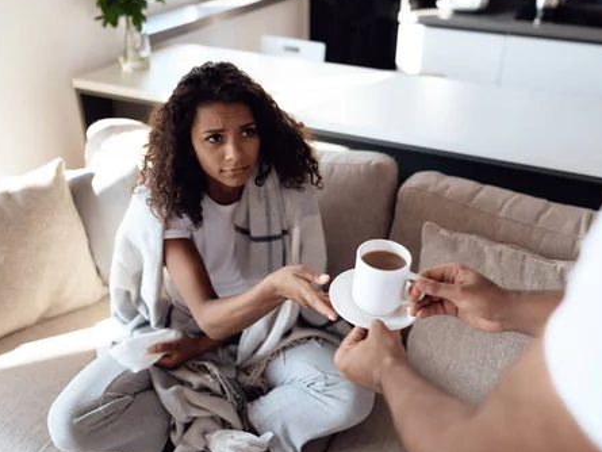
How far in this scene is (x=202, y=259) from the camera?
4.53 feet

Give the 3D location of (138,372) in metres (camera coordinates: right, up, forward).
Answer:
(-0.37, -0.34, 1.35)

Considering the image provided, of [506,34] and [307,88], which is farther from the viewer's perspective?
[506,34]

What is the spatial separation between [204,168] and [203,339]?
1.40 ft

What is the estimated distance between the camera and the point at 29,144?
205cm

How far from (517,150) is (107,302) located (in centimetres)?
128

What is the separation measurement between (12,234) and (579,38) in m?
2.68

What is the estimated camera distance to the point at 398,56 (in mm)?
3452

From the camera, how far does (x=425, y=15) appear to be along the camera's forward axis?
320cm

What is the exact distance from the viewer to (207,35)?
9.80ft

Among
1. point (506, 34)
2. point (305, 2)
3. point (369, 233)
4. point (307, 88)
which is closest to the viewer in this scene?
point (369, 233)

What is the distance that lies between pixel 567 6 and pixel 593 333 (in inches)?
141

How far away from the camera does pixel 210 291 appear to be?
4.34ft

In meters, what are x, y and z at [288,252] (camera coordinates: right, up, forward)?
(-0.03, -0.07, 1.45)

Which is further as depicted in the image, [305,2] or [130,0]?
[305,2]

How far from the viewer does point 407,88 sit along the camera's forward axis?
81.5 inches

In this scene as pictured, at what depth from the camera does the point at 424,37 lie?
322 centimetres

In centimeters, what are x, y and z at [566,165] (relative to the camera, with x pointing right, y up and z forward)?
(71, 16, 152)

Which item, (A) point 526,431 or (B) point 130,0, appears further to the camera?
(B) point 130,0

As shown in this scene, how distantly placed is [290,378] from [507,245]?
1.95 feet

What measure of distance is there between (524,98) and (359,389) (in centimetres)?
125

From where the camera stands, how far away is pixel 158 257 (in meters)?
1.34

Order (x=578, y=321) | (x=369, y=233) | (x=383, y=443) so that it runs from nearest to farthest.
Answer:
(x=578, y=321), (x=383, y=443), (x=369, y=233)
